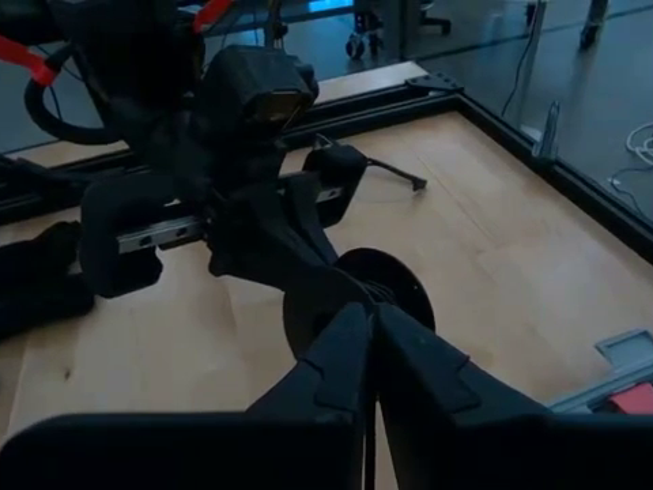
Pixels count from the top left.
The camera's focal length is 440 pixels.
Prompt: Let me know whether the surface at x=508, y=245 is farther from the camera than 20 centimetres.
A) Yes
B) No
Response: A)

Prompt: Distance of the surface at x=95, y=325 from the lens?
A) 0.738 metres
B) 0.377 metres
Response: B)

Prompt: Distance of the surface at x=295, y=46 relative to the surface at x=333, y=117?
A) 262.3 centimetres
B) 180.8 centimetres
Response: A)

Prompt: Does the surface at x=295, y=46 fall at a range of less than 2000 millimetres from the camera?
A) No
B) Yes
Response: A)

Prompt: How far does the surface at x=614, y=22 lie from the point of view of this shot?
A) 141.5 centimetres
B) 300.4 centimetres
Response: B)

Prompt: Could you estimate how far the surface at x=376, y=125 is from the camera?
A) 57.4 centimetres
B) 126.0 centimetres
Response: A)

